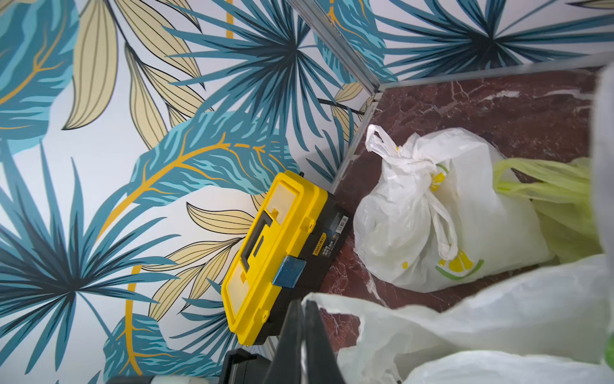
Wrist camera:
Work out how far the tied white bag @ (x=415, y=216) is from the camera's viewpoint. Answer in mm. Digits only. 327
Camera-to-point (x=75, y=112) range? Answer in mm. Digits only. 382
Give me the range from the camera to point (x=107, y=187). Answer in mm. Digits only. 432
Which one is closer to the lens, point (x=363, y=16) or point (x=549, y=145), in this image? point (x=549, y=145)
